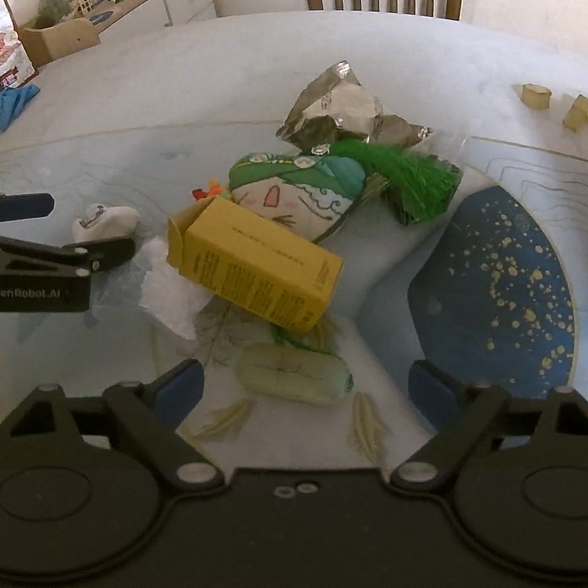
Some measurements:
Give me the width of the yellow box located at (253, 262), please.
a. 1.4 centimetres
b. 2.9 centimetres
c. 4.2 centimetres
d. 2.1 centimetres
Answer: c.
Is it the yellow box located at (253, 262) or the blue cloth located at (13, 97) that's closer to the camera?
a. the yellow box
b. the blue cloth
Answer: a.
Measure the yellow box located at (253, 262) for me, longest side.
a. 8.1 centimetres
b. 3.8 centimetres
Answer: a.
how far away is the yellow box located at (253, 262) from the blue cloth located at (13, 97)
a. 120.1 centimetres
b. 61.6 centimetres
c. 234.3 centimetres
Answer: b.
